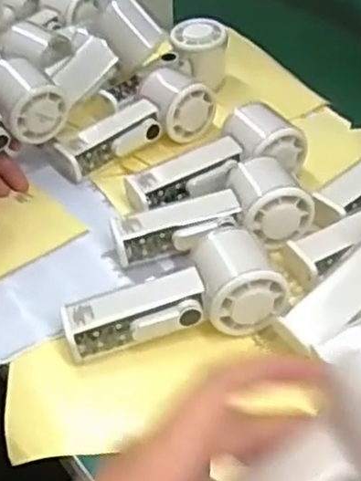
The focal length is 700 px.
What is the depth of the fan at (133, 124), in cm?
65.0
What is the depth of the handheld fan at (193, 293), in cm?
48.6
